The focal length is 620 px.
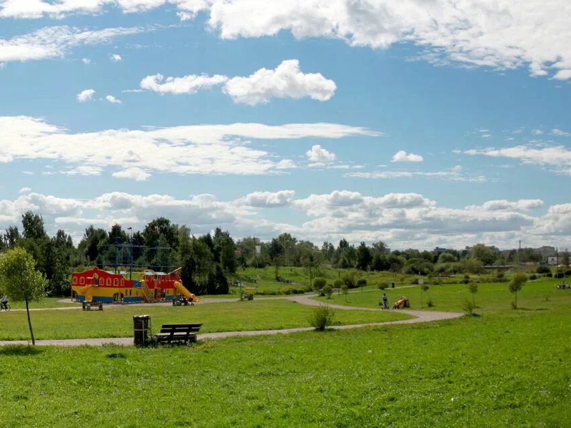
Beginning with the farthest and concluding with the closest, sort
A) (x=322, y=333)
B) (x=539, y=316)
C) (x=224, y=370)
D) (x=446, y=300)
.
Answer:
1. (x=446, y=300)
2. (x=539, y=316)
3. (x=322, y=333)
4. (x=224, y=370)

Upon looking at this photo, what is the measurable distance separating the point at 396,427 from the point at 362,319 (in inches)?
1108

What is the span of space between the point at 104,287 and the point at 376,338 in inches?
2334

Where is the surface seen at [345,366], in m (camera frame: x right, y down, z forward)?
(1.81, 4.59, 18.58)

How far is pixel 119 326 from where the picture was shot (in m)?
34.8

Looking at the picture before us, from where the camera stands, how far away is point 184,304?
72.0 metres

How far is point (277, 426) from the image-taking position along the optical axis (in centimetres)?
1238

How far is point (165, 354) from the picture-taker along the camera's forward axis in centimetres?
2165

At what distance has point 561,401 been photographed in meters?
14.4

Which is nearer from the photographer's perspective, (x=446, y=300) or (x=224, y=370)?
(x=224, y=370)

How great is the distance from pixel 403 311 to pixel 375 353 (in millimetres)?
30239

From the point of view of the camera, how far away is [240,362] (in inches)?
771

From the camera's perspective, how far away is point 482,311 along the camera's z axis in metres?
45.8

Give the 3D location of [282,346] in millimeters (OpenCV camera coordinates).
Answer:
(-102, 5077, 23640)

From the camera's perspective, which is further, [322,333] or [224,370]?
[322,333]

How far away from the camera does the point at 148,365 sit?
18805 millimetres

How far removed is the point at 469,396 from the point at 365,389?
8.06 ft

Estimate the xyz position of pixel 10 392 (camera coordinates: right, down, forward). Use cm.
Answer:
(-659, 429, 1481)

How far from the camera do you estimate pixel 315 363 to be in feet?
64.1

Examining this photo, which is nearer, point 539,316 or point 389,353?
point 389,353

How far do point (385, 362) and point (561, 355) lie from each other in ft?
17.4

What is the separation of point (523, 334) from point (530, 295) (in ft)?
154

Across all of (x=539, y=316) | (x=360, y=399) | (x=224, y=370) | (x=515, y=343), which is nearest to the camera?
(x=360, y=399)
